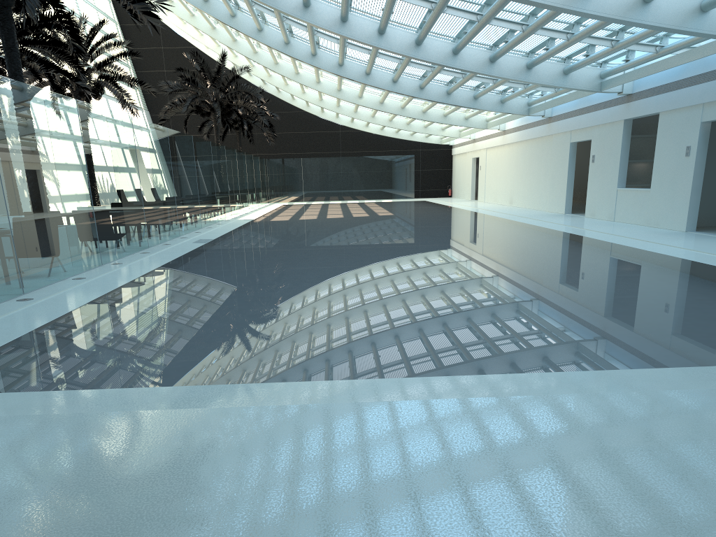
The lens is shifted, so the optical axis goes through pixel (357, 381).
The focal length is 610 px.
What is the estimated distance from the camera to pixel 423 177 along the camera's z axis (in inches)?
1568

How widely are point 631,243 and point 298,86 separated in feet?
82.3

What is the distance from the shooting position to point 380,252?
38.5 ft

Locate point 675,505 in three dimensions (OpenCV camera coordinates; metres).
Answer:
(1.30, 0.51, 2.51)

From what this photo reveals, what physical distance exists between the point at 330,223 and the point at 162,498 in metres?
18.3

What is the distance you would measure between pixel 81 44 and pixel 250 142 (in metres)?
27.0

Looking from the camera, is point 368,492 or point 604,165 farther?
point 604,165

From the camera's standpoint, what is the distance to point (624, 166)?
16582mm

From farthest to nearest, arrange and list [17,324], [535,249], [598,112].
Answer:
[598,112], [535,249], [17,324]

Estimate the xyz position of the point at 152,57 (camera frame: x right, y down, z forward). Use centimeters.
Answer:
(-1250, -1969, 3701)

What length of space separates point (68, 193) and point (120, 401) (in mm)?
6835

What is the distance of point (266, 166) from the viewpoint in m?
37.8

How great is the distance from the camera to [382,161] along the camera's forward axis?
125ft

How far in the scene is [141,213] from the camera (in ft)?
42.3

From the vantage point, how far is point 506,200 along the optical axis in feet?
90.7

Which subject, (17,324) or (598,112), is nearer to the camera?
(17,324)

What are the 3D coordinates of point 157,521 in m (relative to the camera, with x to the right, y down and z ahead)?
(-0.82, 0.57, 2.50)

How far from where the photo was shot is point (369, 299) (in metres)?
7.21

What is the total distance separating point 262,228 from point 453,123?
12886mm

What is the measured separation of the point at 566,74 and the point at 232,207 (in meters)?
13.7

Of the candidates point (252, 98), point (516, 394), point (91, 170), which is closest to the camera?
point (516, 394)

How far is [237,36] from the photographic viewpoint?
2565 cm

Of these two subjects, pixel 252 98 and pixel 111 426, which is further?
pixel 252 98
